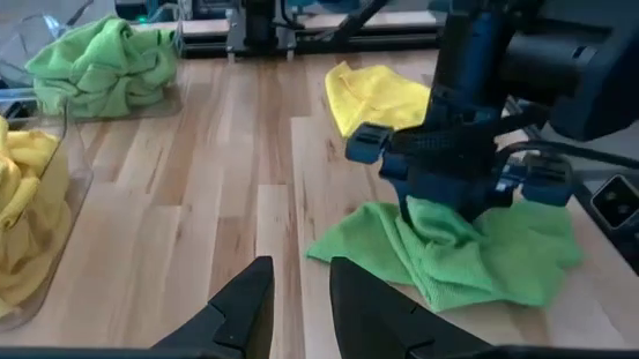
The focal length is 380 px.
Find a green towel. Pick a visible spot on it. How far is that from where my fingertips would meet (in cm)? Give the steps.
Where the fingertips would meet: at (306, 276), depth: about 11.0 cm
Green towel: at (496, 259), depth: about 33.9 cm
Forward = object depth - fingertip depth = 33.9 - 11.0 = 22.9 cm
Right of the fingertips: about 19.5 cm
Down from the fingertips: about 2.5 cm
Straight-line distance = sqrt(forward^2 + right^2 + down^2) = sqrt(22.9^2 + 19.5^2 + 2.5^2) = 30.2 cm
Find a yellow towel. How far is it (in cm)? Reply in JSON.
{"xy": [376, 97], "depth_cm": 54.4}
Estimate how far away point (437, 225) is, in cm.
34.4
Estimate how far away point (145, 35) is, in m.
0.536
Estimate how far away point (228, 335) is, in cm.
6.2
